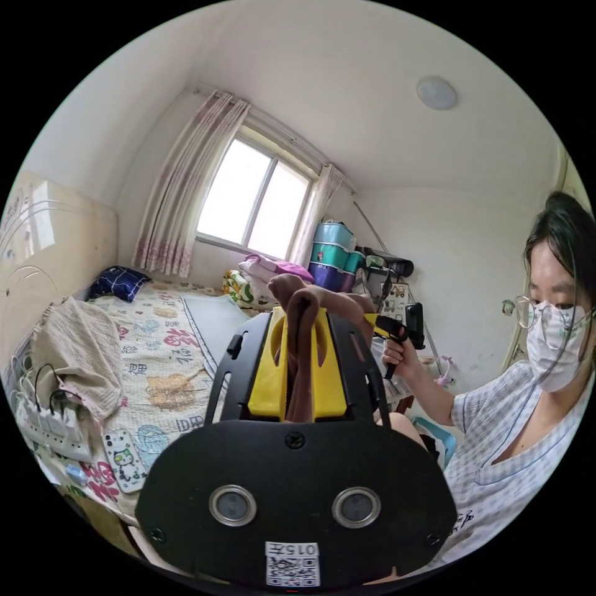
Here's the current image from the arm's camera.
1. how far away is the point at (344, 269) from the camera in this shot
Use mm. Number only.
3314
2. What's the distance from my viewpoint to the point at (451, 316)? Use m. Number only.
2.412
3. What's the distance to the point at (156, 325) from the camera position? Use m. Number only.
1.033
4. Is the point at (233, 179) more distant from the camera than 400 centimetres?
no
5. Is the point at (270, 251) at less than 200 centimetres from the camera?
no
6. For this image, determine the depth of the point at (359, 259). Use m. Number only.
3.243
